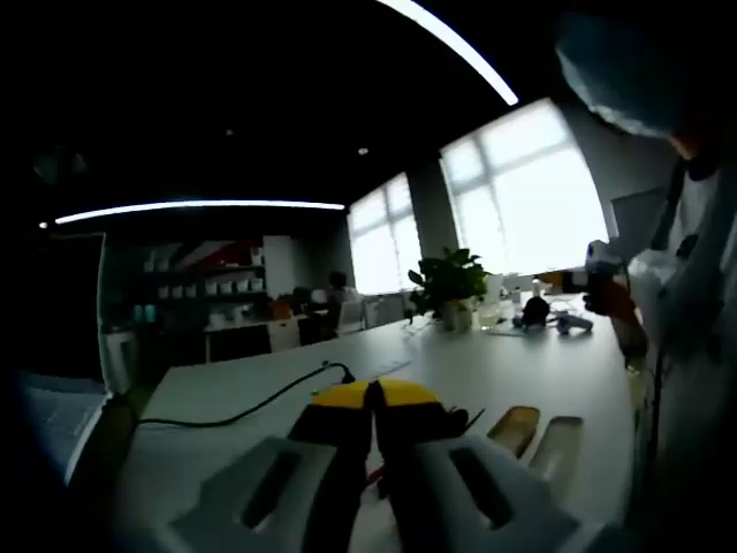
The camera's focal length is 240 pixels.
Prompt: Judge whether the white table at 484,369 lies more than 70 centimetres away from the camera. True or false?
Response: False

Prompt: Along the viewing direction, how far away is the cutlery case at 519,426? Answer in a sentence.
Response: The cutlery case at 519,426 has a depth from the camera of 24.0 centimetres.

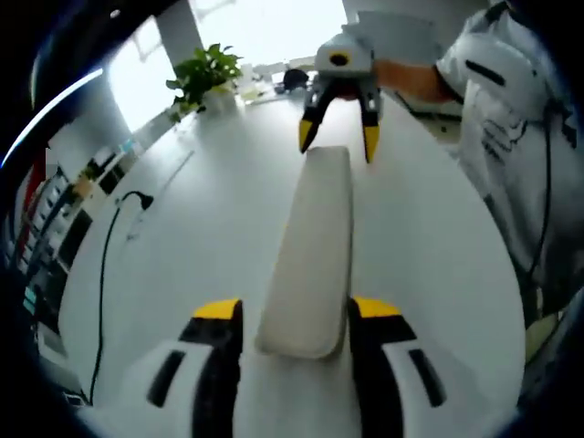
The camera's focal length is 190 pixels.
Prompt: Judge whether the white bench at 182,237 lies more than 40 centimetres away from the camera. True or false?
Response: False

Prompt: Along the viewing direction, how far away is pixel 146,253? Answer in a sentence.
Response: Pixel 146,253 has a depth from the camera of 23.5 centimetres.

